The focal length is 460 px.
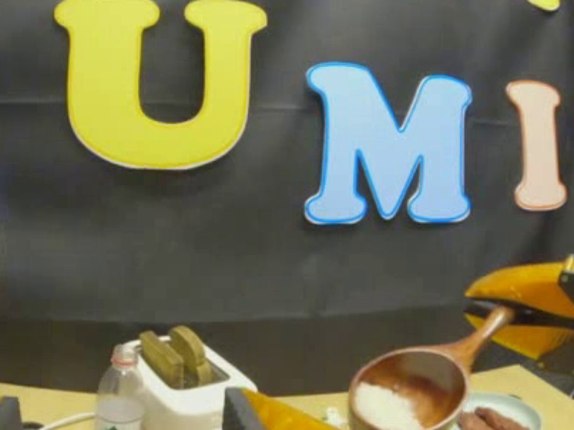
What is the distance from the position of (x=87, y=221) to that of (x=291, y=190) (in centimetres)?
36.5

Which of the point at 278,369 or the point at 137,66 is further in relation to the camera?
the point at 278,369

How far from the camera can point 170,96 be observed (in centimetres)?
73.6

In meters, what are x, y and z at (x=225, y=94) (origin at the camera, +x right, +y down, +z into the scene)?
(-0.097, -0.234, 0.754)

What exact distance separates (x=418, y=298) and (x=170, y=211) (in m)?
0.546

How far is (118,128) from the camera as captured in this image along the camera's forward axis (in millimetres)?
704

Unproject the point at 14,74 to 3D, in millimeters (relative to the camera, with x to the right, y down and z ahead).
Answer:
(-444, -279, 635)

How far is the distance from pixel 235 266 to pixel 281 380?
0.295 meters

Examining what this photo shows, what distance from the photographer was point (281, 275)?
0.835 metres

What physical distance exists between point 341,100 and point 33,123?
55.4cm

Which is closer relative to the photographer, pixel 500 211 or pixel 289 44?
pixel 289 44

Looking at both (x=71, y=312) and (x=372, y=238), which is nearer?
(x=71, y=312)

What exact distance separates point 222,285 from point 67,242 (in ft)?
0.952

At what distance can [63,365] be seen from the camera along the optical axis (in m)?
0.741

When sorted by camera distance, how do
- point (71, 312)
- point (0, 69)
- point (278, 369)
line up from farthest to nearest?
point (278, 369)
point (71, 312)
point (0, 69)

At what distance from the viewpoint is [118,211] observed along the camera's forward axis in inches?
28.73

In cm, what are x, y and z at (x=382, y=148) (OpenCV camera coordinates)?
(18.9, -13.8, 85.6)

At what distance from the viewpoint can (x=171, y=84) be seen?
0.735m

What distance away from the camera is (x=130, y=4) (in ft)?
2.235

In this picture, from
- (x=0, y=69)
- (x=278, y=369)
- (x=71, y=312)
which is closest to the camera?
(x=0, y=69)

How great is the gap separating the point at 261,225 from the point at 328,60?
36.9cm

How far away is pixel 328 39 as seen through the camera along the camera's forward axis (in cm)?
80.9

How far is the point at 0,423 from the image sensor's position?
0.340 feet
